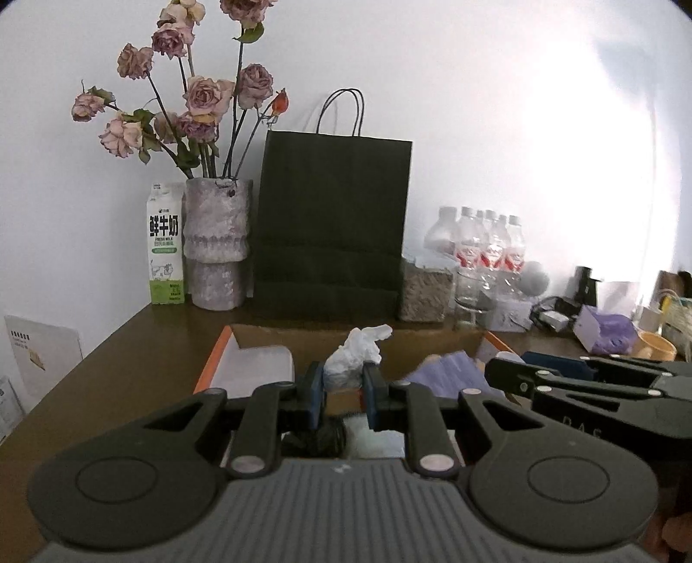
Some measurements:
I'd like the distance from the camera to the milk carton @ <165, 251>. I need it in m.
around 0.550 metres

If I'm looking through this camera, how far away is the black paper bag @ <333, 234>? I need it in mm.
around 546 millimetres

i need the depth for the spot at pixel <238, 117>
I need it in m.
around 0.477 metres

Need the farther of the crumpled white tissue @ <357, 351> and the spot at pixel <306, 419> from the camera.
the crumpled white tissue @ <357, 351>

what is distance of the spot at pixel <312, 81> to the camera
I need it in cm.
around 56.0 centimetres

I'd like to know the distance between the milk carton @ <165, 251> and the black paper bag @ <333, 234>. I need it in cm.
around 32.4 centimetres

